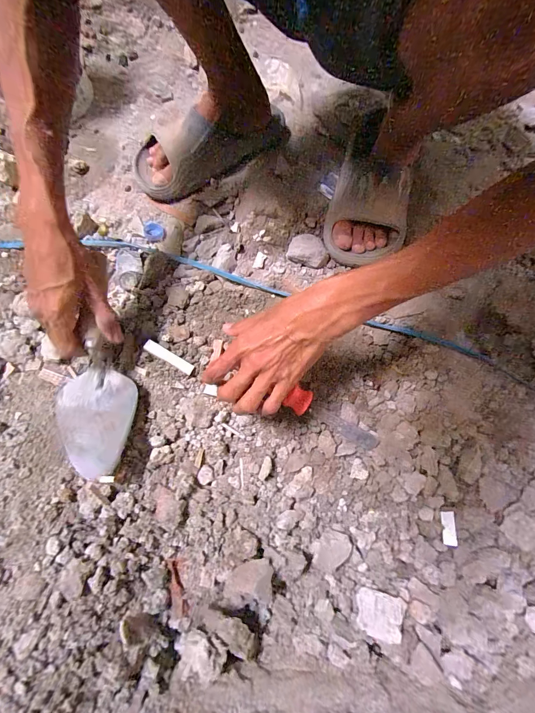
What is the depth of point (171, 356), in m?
0.429
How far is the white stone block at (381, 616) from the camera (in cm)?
34.5
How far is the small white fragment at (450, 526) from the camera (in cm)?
38.8
